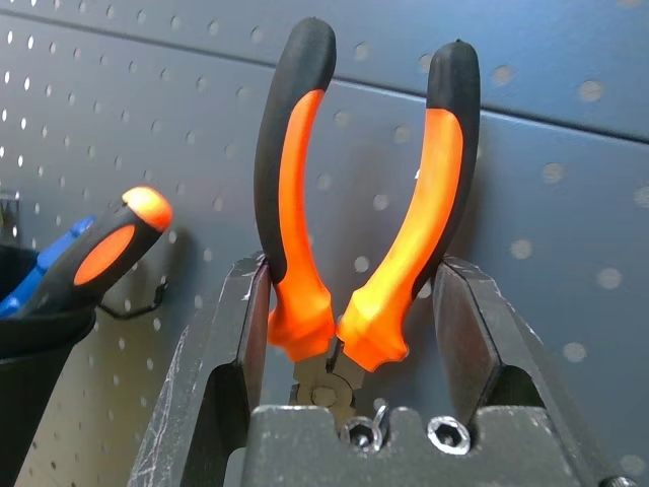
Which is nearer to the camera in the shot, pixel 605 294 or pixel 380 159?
pixel 605 294

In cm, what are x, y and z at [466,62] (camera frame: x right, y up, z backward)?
(4.3, 5.2, -11.5)

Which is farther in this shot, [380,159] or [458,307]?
[380,159]

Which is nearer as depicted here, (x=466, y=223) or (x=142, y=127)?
(x=466, y=223)

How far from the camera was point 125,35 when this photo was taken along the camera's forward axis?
0.223m

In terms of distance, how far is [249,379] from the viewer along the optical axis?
0.097 m

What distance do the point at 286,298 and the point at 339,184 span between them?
5.4 cm

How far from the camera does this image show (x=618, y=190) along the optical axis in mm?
118

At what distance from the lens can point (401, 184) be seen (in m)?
0.149

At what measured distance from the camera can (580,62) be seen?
12.1cm

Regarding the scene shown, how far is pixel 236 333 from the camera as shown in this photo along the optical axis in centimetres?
9.7

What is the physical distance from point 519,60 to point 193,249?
15.9 centimetres

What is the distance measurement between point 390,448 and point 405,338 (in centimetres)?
8.6

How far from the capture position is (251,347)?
10.2cm

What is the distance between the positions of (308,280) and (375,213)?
0.041 meters

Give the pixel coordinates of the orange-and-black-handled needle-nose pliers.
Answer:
(430, 193)

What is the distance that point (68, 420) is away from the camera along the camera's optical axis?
0.271 metres

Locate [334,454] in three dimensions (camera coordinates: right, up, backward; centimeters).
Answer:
(0.2, -3.4, -6.5)
